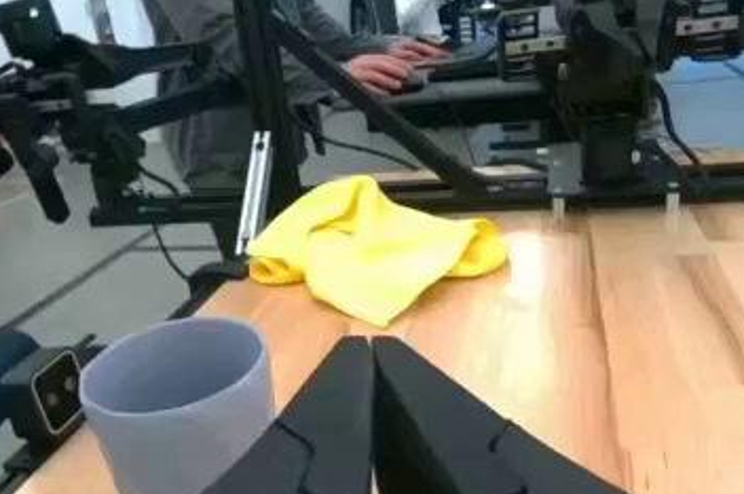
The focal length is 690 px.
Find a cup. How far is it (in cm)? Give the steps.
Position in the image: (193, 410)
Edge pixels: (103, 444), (268, 370)
Size in the image = sqrt((268 - 103)^2 + (444 - 370)^2) = 181 px
Real size ≈ 7.5 cm
Distance = focal length * real size / size in the image = 690 * 7.5 / 181 = 28.6 cm
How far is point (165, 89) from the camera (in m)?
0.973
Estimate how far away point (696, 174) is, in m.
0.714
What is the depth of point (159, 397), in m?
0.339
